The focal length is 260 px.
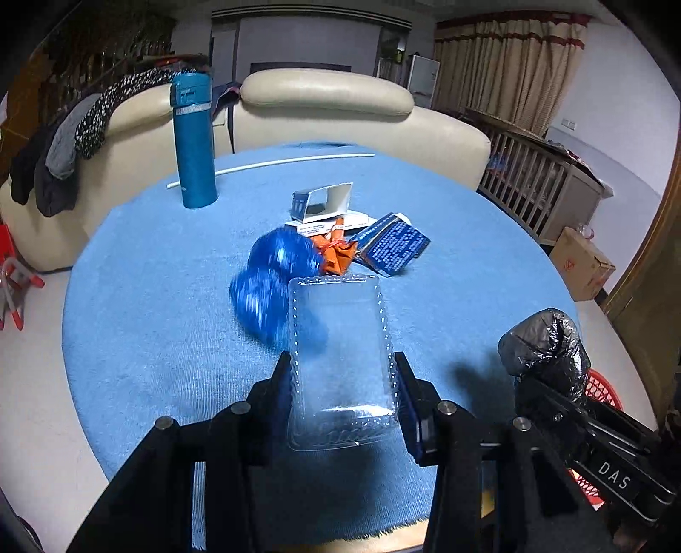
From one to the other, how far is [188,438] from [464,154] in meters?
0.988

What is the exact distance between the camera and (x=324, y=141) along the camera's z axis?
703mm

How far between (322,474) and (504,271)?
36.8 centimetres

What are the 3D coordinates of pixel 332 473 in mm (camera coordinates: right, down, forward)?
(-5, 122, 146)

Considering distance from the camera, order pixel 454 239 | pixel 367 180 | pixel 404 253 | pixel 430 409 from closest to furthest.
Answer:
1. pixel 430 409
2. pixel 404 253
3. pixel 454 239
4. pixel 367 180

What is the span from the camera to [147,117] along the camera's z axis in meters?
0.498

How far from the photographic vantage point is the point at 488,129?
5.950 feet

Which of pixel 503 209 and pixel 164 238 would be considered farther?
pixel 503 209

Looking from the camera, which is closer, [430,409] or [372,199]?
[430,409]

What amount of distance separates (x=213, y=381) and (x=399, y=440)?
0.148 m

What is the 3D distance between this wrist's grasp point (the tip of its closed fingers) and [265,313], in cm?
8.0

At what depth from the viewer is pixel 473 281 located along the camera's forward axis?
31.5 cm

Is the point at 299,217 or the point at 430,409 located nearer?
the point at 430,409

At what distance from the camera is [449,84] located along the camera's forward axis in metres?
2.877

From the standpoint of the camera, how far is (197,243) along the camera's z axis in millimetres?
304

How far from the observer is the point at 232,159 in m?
0.560

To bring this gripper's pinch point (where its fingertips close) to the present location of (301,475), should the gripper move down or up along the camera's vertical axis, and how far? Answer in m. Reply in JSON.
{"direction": "down", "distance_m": 0.087}

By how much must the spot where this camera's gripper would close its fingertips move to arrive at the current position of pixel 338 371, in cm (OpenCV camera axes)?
(0.0, -0.3, -2.9)

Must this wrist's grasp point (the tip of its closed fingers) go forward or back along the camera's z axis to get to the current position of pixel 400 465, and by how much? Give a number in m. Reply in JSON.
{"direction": "forward", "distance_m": 0.023}

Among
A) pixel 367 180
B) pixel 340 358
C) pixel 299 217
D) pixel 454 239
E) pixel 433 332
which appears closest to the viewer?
pixel 340 358

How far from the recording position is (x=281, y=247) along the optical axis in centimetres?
20.1

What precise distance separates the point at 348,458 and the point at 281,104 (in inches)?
31.54

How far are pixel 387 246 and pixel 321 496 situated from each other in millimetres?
247

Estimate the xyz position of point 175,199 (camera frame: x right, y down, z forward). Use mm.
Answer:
(-303, -171, 392)

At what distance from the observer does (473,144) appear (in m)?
0.726

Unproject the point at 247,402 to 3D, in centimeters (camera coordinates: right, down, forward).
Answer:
(-3.1, 3.7, 7.9)

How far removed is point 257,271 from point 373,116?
716 mm
